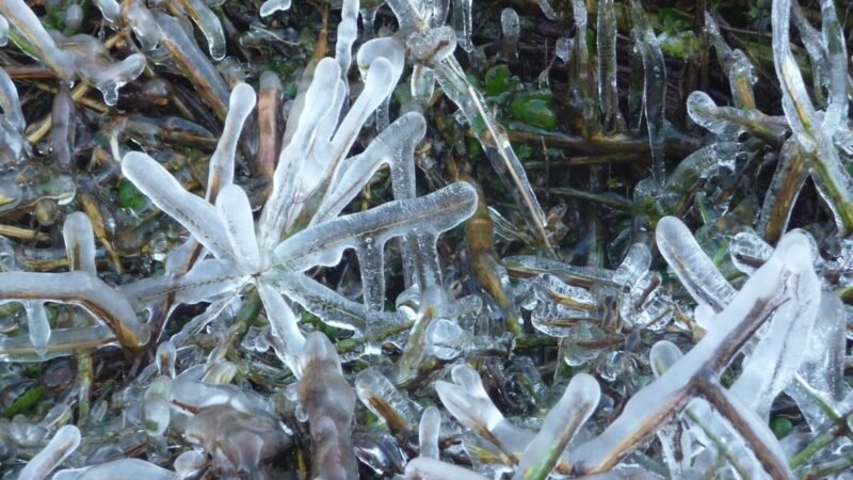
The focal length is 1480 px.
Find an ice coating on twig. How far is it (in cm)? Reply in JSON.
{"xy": [779, 342], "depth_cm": 34.7}
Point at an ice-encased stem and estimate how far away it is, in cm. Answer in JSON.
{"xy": [493, 142], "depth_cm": 44.9}
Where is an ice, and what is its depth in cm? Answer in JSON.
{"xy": [714, 362], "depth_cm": 33.8}
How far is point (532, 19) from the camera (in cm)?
49.3
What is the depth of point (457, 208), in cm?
39.9
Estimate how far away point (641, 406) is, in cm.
33.7
